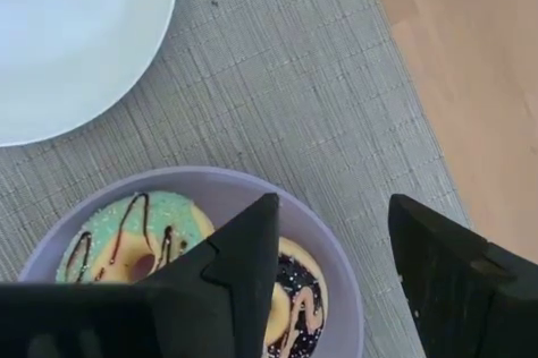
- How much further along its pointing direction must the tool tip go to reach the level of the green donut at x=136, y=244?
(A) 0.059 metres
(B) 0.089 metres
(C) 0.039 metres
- (A) 0.059 metres
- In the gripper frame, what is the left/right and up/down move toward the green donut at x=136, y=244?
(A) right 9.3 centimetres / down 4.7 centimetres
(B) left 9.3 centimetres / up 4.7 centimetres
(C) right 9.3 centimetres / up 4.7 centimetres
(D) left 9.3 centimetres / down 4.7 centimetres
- (D) left 9.3 centimetres / down 4.7 centimetres
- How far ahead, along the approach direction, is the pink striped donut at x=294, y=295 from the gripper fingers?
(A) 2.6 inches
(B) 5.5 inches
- (A) 2.6 inches
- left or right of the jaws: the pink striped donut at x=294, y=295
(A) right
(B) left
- (B) left
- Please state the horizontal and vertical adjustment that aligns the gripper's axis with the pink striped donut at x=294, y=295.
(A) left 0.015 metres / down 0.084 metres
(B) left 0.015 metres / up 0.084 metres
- (A) left 0.015 metres / down 0.084 metres
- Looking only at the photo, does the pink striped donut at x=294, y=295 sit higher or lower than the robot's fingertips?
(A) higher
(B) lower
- (B) lower
